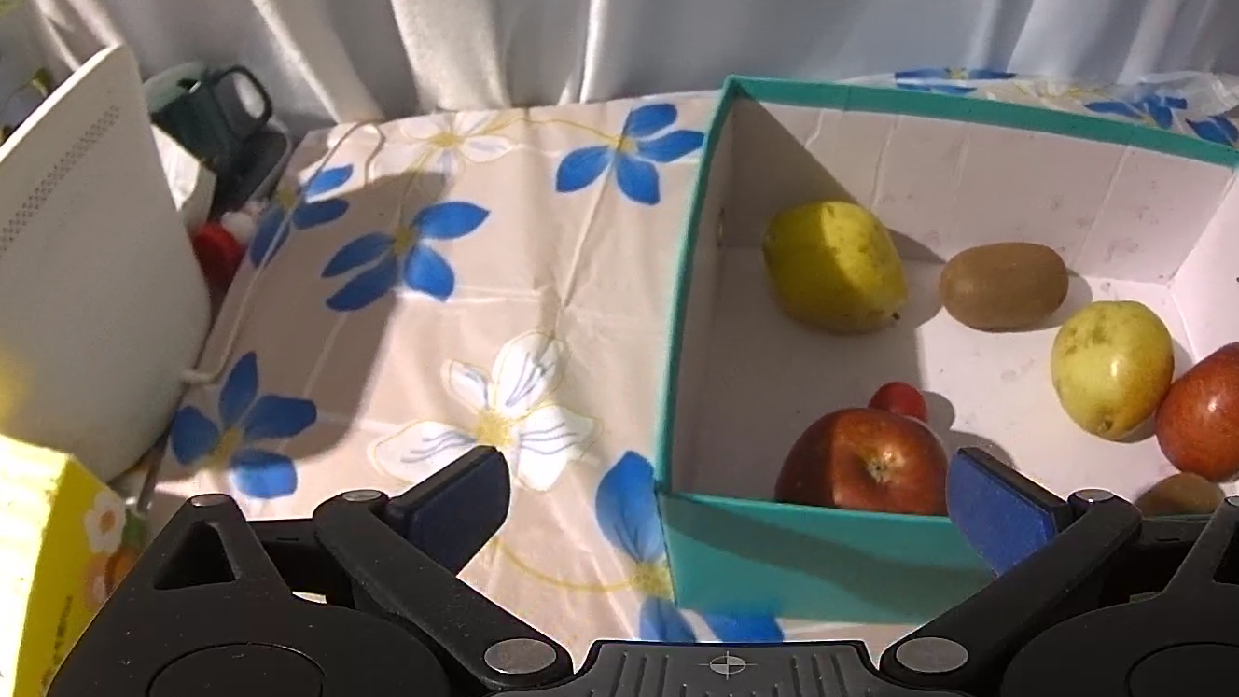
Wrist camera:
The yellow pear at (834, 264) — how wide is it in reality (mm)?
61 millimetres
Could you check which is nearer to the camera, the teal box or the red apple at (860, 458)?
the red apple
